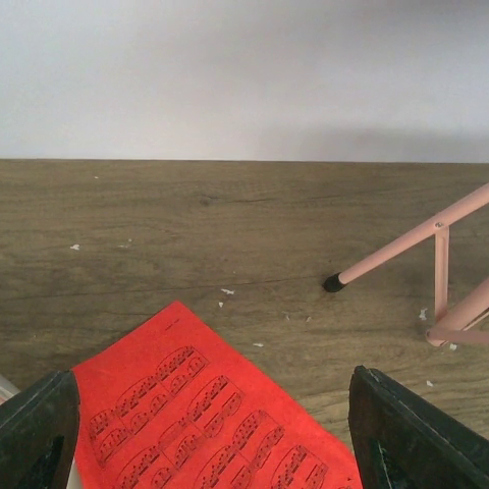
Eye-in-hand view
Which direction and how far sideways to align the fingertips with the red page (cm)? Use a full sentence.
Taken left-right from the claw, the red page is located 2.8 centimeters left.
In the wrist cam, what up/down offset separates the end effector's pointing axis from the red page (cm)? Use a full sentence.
For the arm to point straight at the red page, its up/down shift in the gripper's own frame is 21.5 centimeters down.
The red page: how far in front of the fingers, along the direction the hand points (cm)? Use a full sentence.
The forward offset of the red page from the gripper's fingertips along the gripper's pointing direction is 19.2 centimeters.
